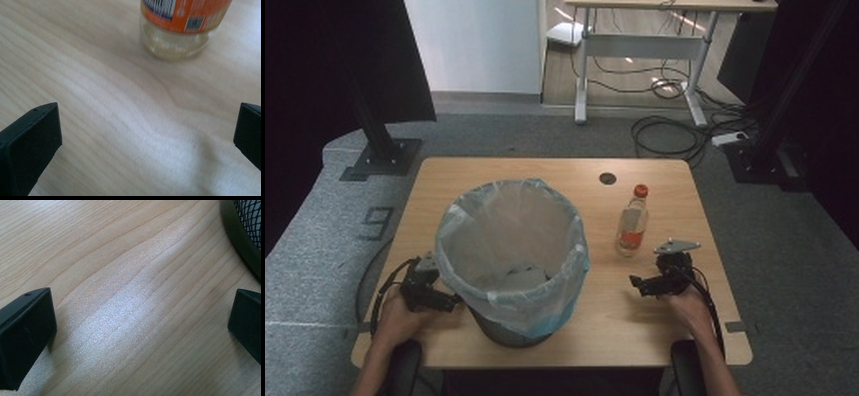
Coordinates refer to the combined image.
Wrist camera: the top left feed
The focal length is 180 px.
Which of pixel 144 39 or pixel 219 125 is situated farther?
pixel 144 39

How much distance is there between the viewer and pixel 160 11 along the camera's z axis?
0.365ft

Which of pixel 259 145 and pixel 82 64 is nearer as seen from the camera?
pixel 259 145

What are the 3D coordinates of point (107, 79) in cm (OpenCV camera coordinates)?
(-1.8, -1.5, 14.1)

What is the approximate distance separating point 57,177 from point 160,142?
0.069 metres

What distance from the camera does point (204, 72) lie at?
0.463 ft

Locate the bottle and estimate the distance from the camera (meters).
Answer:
(180, 24), 0.112 meters

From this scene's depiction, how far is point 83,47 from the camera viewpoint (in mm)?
156

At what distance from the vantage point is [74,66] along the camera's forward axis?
0.483 feet

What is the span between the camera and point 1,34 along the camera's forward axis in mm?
166

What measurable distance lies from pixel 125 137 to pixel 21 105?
8.2 cm

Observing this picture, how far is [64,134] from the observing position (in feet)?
0.402

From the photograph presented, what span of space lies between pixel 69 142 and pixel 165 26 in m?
0.101

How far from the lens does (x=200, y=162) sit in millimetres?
112

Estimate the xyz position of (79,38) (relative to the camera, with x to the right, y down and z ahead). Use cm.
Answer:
(-4.6, -5.4, 16.1)

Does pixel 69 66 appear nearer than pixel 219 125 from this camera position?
No

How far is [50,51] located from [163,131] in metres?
0.117

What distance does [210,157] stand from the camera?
4.45 inches
